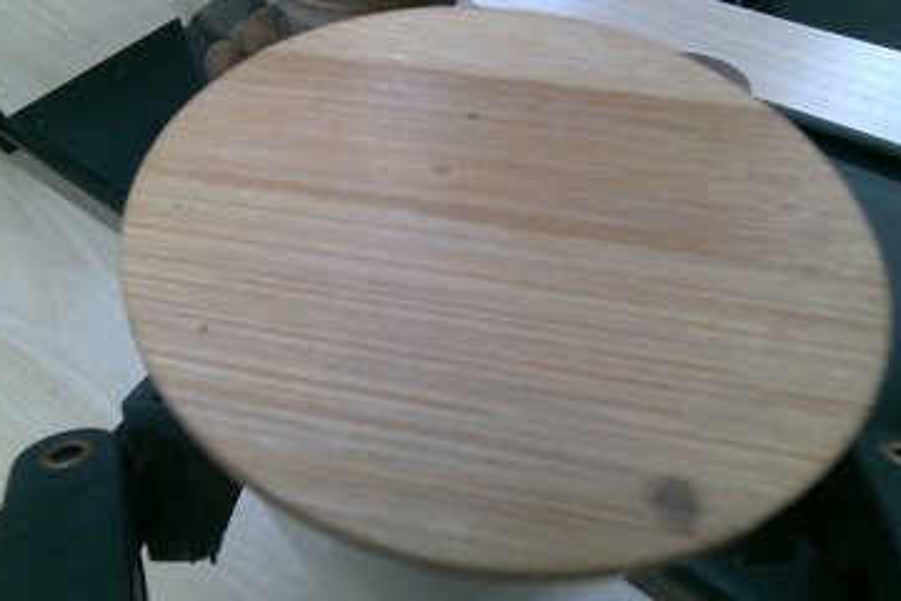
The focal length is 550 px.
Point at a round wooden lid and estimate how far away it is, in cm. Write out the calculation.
Position in the image: (506, 284)
Endpoints: (120, 262), (889, 321)
Span in the image = √((889 − 120)² + (321 − 262)²) = 771 px
Actual span ≈ 6.0 cm
Depth = focal length × actual span ÷ span in the image = 550 × 6.0 ÷ 771 = 4.3 cm
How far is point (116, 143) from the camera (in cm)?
23.8
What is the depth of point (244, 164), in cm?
5.0
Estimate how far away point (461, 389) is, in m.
0.039
